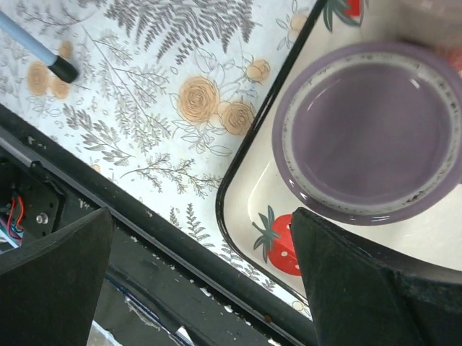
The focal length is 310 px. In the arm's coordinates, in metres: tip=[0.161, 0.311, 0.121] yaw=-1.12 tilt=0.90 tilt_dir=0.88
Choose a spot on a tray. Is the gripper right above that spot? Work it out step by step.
Tray: at (238, 197)
Going straight down, the gripper lands at: (267, 189)
Gap right in the picture ≈ -0.022 m
Gap up in the picture ≈ -0.007 m
Picture right, in the arm's axes = (cos(yaw), sin(yaw)) = (cos(-1.12), sin(-1.12)) = (0.436, -0.900)
Picture up, in the arm's axes = (-sin(yaw), cos(yaw)) = (0.900, 0.436)
Move = gap right × picture right + gap up × picture up = -0.022 × (0.436, -0.900) + (-0.007) × (0.900, 0.436) = (-0.016, 0.017) m
Goal = tip + move = (0.161, 0.311) + (-0.016, 0.017) = (0.145, 0.328) m
Distance to move = √((-0.016)² + 0.017²) = 0.023 m
Lined up (within 0.02 m)? 0.023 ≥ 0.02, so no
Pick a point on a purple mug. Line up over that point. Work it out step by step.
Purple mug: at (375, 130)
Going straight down, the gripper lands at: (267, 189)
Gap right in the picture ≈ 0.072 m
Gap up in the picture ≈ 0.039 m
Picture right, in the arm's axes = (cos(yaw), sin(yaw)) = (cos(-1.12), sin(-1.12)) = (0.436, -0.900)
Picture up, in the arm's axes = (-sin(yaw), cos(yaw)) = (0.900, 0.436)
Move = gap right × picture right + gap up × picture up = 0.072 × (0.436, -0.900) + 0.039 × (0.900, 0.436) = (0.066, -0.048) m
Goal = tip + move = (0.161, 0.311) + (0.066, -0.048) = (0.227, 0.263) m
Distance to move = √(0.066² + (-0.048)²) = 0.082 m
Already lined up (within 0.02 m)? 0.082 ≥ 0.02, so no
